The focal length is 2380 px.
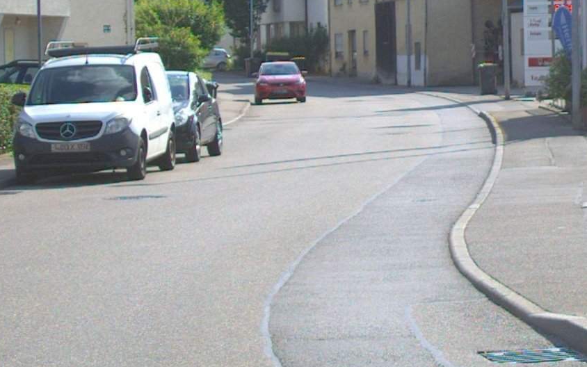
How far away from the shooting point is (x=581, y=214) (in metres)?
21.5

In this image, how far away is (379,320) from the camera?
45.0 ft

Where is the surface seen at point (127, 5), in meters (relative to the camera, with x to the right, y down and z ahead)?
(-4.92, -5.24, 70.84)

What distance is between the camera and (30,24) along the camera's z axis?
192 feet

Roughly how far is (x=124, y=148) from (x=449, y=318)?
61.5 feet

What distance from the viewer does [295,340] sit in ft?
42.2

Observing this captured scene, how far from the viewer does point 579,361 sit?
11910 millimetres

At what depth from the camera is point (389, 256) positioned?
1823 centimetres

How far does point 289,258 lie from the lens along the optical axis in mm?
17961

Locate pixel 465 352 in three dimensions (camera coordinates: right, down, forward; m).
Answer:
(0.88, 0.86, 12.21)

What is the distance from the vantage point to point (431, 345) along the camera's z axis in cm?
1255

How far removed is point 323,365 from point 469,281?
163 inches

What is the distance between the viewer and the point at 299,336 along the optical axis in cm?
1293

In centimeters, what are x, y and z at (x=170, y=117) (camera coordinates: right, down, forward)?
(-172, -91, 3334)
